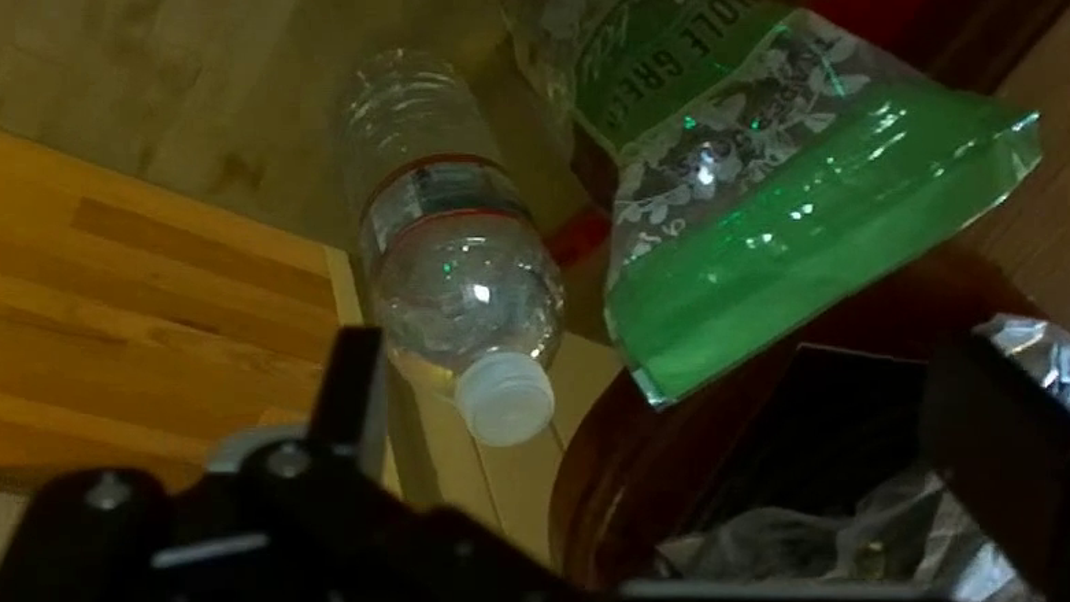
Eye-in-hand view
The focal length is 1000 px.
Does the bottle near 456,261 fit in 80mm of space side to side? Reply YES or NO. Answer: YES
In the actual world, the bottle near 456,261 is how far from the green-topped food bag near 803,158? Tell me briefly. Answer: Just about 107mm.
